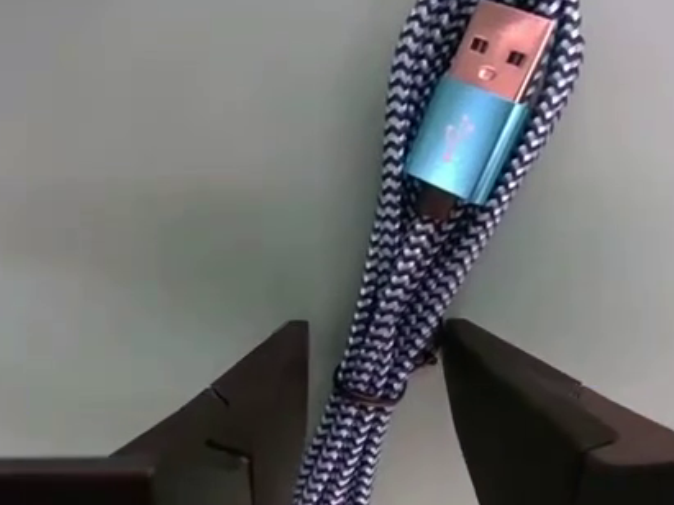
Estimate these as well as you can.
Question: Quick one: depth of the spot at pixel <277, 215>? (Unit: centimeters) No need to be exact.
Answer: Close to 11 cm.

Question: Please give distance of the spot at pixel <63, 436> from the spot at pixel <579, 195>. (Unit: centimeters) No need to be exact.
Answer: I get 13 cm.

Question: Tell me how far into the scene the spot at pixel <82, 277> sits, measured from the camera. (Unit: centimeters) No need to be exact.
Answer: Looks like 12 cm.

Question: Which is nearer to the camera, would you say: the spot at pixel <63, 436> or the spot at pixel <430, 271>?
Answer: The spot at pixel <430, 271> is closer to the camera.

